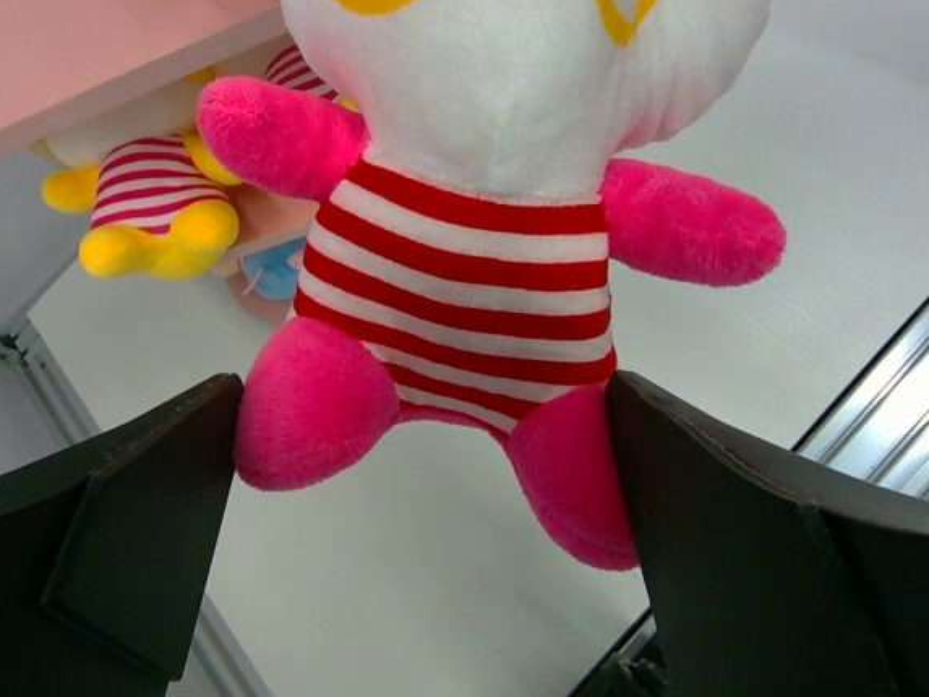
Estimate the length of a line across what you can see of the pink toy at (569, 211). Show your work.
Actual span ≈ 12.1 cm
Opposite edges: (204, 137), (781, 255)
Apparent span = sqrt((781 - 204)^2 + (255 - 137)^2) = 589 px
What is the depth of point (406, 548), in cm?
53.6
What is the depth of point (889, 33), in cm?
53.7
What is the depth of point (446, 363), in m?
0.149
